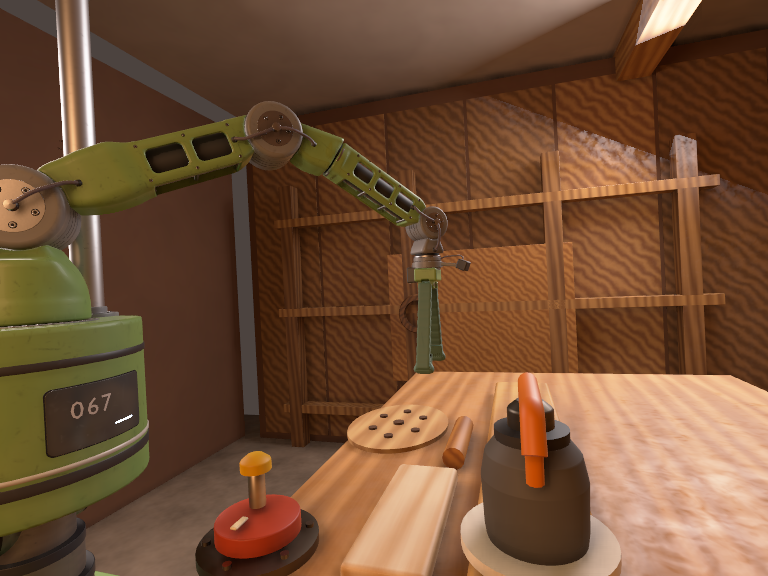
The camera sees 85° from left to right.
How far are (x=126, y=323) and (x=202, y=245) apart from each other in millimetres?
2509

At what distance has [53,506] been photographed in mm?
562

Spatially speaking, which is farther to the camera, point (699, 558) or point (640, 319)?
point (640, 319)

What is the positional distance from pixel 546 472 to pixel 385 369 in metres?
2.55

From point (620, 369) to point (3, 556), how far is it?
2780 mm

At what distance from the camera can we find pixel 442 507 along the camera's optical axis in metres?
0.64

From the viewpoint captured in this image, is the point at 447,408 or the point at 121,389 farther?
the point at 447,408

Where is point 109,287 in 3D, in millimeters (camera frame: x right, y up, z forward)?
(-1495, 3, 2288)

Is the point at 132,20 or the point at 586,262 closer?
the point at 132,20

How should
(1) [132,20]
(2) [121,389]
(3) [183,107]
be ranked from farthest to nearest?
(3) [183,107]
(1) [132,20]
(2) [121,389]

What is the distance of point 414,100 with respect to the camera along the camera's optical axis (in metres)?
2.89

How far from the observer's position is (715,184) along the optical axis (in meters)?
2.28

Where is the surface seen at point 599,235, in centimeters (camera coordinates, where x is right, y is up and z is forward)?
(131.7, 32.1, 256.8)

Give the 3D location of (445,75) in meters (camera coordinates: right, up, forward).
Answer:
(0.397, 1.372, 2.712)

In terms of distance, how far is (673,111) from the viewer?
2441mm

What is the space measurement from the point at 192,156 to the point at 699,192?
9.007 feet

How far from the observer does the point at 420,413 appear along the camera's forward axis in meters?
1.16

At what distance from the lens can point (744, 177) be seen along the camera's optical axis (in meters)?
2.35

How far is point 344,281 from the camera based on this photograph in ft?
10.05

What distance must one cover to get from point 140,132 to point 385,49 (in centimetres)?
153.9

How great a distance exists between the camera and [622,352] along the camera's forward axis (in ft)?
8.35

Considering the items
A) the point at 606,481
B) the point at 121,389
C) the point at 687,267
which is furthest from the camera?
the point at 687,267

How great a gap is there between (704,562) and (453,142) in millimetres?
2638
